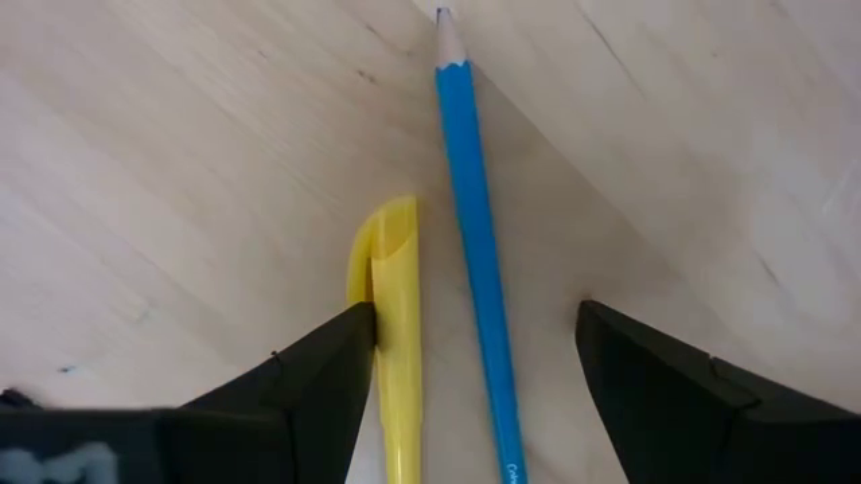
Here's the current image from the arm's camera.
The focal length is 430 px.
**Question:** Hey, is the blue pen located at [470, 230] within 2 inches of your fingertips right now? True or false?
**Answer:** True.

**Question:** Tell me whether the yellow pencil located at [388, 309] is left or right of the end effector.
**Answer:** My answer: left.

